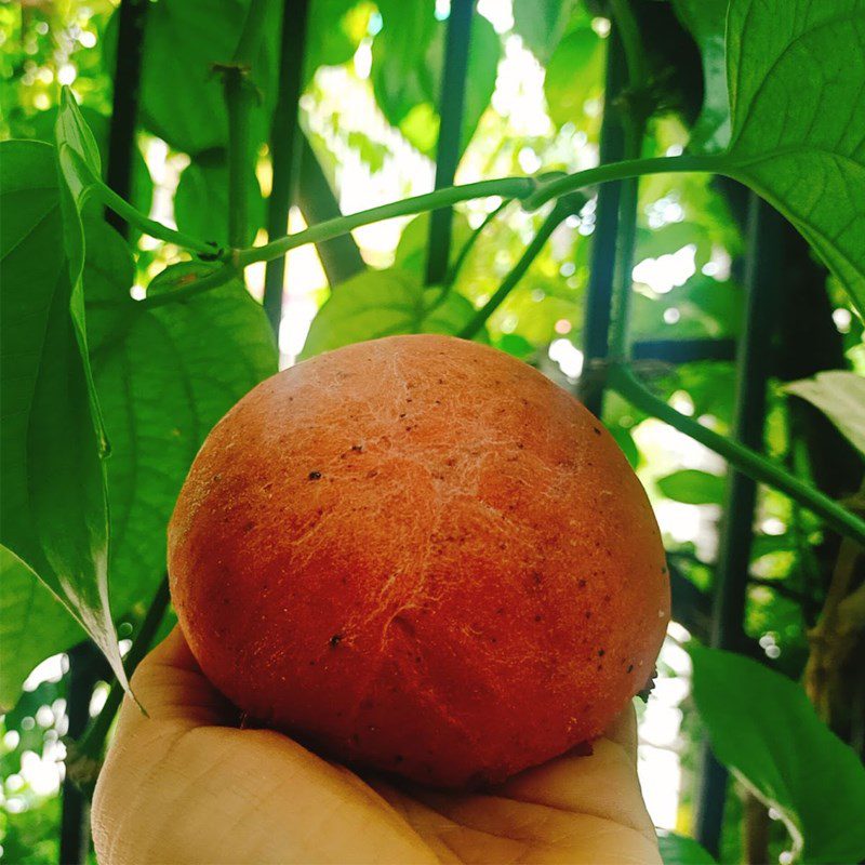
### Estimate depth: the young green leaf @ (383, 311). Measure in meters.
0.325 meters from the camera.

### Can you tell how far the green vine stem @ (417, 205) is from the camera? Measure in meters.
The camera is 0.238 meters from the green vine stem @ (417, 205).

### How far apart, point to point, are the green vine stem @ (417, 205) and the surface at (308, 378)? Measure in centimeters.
Roughly 4.0 centimeters in a straight line.

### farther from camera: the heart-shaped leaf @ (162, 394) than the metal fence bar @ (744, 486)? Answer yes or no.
no

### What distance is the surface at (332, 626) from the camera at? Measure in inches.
Estimated at 8.3 inches.

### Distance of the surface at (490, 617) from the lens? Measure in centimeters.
I'd estimate 21.1 centimeters.

